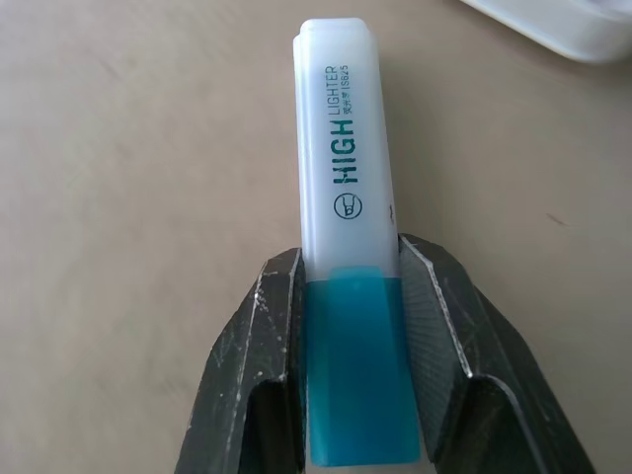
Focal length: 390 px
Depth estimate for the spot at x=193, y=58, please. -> 13.0 cm from the camera.
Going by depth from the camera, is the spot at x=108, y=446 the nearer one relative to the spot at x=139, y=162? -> Yes
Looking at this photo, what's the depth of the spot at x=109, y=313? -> The camera is 10.2 cm from the spot at x=109, y=313.
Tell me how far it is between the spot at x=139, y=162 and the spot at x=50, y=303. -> Best guess: 4.7 cm.
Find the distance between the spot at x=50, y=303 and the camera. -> Depth: 10.3 cm.
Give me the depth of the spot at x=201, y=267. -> Roughly 10.3 cm from the viewpoint.
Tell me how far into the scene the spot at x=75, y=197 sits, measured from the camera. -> Around 11.5 cm.
